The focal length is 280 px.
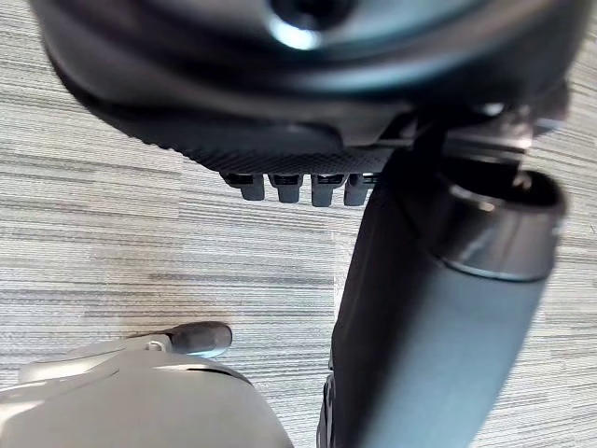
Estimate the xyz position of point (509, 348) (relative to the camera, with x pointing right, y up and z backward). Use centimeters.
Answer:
(2.9, -1.6, -4.0)

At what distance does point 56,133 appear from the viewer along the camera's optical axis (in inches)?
20.25

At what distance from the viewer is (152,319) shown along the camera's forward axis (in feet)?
1.680

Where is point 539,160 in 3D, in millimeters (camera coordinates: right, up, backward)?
(710, 241, -854)

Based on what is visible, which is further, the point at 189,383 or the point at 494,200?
the point at 189,383

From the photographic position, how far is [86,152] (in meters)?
0.523

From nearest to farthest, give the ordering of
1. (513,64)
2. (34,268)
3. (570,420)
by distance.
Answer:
(513,64), (34,268), (570,420)

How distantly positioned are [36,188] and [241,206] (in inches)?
14.03

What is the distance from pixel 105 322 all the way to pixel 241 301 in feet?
0.767

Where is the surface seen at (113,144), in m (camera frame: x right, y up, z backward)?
(-0.378, 0.181, -0.537)

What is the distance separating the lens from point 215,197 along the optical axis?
0.568 metres

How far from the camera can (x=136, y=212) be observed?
530 millimetres

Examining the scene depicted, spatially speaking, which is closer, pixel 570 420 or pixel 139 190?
pixel 139 190

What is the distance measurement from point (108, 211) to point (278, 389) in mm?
468

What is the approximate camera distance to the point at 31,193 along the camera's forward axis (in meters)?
0.491

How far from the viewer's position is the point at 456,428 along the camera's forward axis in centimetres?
4.4

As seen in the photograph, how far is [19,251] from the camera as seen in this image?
47.6 centimetres

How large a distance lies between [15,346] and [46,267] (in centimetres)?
13.9

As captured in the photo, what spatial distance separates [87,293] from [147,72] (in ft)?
1.954

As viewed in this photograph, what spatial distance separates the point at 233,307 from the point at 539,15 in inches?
22.39

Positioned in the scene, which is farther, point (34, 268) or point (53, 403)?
point (34, 268)

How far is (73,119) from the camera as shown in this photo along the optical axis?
0.526 metres

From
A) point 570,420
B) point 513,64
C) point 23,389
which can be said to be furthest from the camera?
point 570,420
